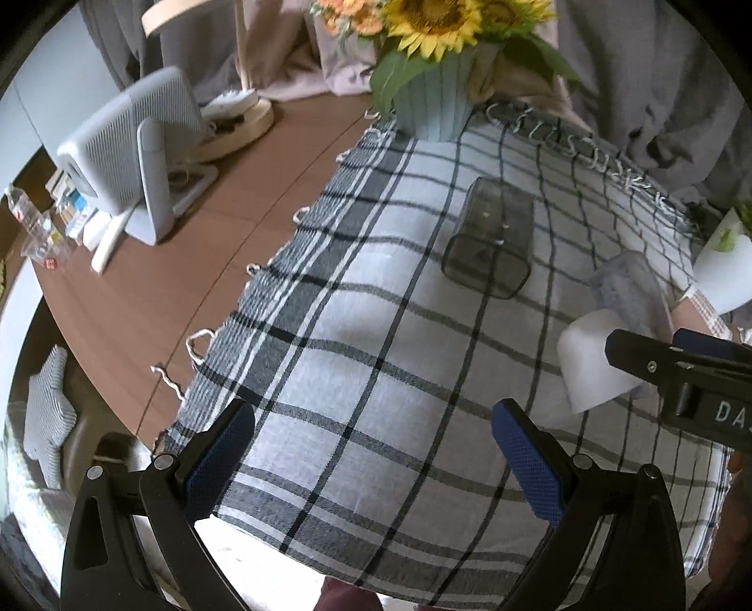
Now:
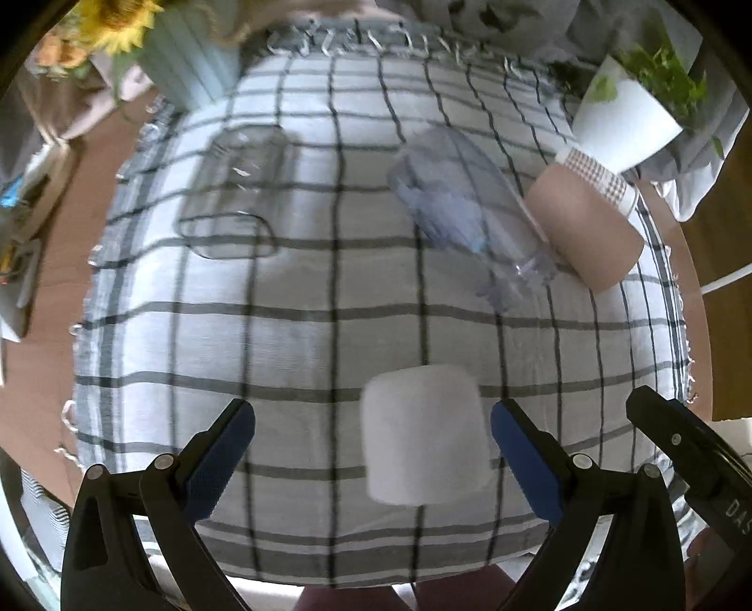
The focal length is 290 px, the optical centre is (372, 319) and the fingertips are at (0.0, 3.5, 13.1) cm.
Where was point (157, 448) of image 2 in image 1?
[324, 422]
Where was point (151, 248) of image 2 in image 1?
[385, 240]
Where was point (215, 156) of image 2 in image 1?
[481, 198]
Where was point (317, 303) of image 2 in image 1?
[529, 351]
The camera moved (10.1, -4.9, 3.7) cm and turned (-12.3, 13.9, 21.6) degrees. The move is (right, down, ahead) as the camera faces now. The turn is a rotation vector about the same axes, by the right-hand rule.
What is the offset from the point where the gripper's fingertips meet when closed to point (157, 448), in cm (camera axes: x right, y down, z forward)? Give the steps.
In image 1: (324, 422)
Lens distortion: too large to triangulate
Estimated depth ≈ 15.4 cm
Right of the camera ≈ -15.9 cm
Down from the camera ≈ 9.5 cm
Offset = (right, down, depth) - fingertips = (-15.9, 9.5, 15.4) - (0.0, 3.5, 13.1) = (-15.9, 6.0, 2.3) cm
If I closed now, would that point be between the fingertips? no
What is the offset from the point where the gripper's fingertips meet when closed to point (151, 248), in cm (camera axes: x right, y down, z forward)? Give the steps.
In image 1: (385, 240)
Lens distortion: too large to triangulate
Estimated depth ≈ 18.5 cm
Right of the camera ≈ -18.5 cm
Down from the camera ≈ -5.9 cm
Offset = (right, down, depth) - fingertips = (-18.5, -5.9, 18.5) - (0.0, 3.5, 13.1) = (-18.5, -9.4, 5.4) cm
If I closed now, would that point be between the fingertips? no
